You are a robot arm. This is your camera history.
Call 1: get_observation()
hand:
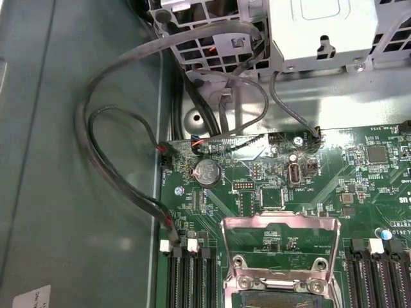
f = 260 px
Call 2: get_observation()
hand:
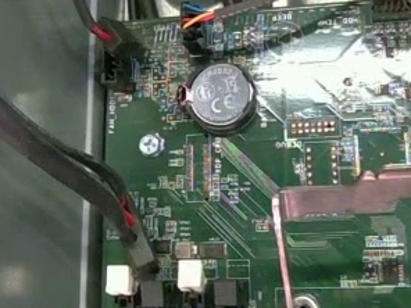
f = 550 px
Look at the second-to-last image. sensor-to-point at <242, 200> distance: 18.1 cm
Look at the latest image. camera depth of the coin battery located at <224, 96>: 17.2 cm
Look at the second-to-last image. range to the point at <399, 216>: 16.2 cm
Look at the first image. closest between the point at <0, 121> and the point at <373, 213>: the point at <0, 121>
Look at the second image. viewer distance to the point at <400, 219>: 16.0 cm
